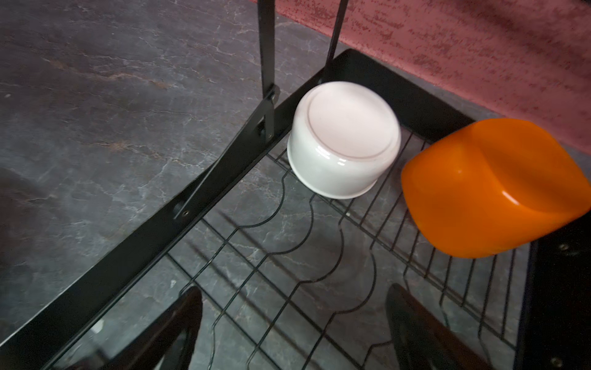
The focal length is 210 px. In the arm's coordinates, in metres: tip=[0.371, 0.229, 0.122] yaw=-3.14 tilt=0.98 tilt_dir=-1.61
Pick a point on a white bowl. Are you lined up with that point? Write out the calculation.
White bowl: at (343, 144)
Going straight down, the gripper lands at: (281, 301)
Offset right in the image ≈ 0.048 m
Offset up in the image ≈ 0.110 m
Image right, in the arm's axes = (cos(yaw), sin(yaw)) = (cos(-3.14), sin(-3.14)) = (-1.000, -0.002)
Image up, in the arm's axes = (-sin(yaw), cos(yaw)) = (0.002, -1.000)
Move = offset right * image right + offset up * image up = 0.048 * (-1.000, -0.002) + 0.110 * (0.002, -1.000) = (-0.048, -0.110) m
New position = tip + move = (0.371, 0.229) + (-0.048, -0.110) = (0.323, 0.119) m
Length of the move = sqrt((-0.048)^2 + (-0.110)^2) = 0.120 m
Lined up (within 0.02 m)? 0.120 >= 0.02, so no
